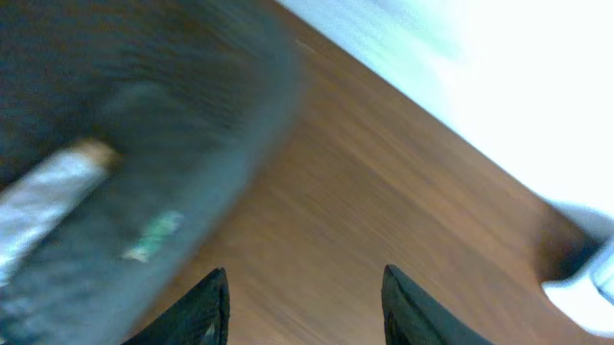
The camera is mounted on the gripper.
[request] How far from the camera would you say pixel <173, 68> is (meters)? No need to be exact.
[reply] 0.48 m
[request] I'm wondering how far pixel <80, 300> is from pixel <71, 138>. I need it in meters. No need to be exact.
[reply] 0.21 m
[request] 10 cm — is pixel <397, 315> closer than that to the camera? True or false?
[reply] True
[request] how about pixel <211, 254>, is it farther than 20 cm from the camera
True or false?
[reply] True
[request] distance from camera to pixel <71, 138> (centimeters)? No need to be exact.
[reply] 42 cm
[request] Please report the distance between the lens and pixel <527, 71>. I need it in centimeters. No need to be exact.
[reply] 38 cm
